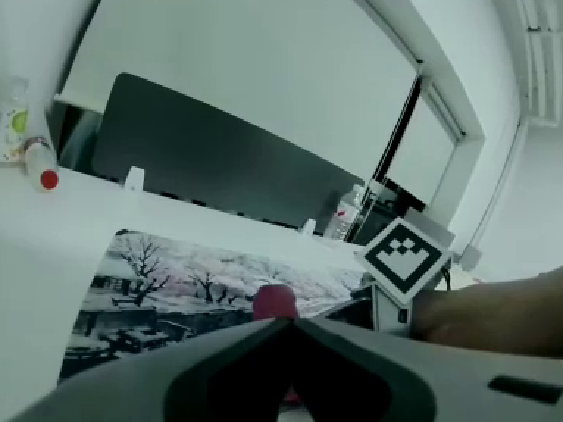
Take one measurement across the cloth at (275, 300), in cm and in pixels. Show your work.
True span ≈ 5.0 cm
Edge pixels: (252, 302), (295, 300)
Apparent span = sqrt((295 - 252)^2 + (302 - 300)^2) = 43 px
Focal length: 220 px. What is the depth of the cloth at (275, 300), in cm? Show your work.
Depth = focal length * true span / apparent span = 220 * 5.0 / 43 = 25.6 cm
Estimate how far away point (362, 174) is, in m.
1.053
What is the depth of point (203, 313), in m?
0.245
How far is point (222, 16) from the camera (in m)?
0.525
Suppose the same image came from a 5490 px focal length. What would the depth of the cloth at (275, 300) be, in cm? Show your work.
Depth = focal length * true span / apparent span = 5490 * 5.0 / 43 = 638.4 cm
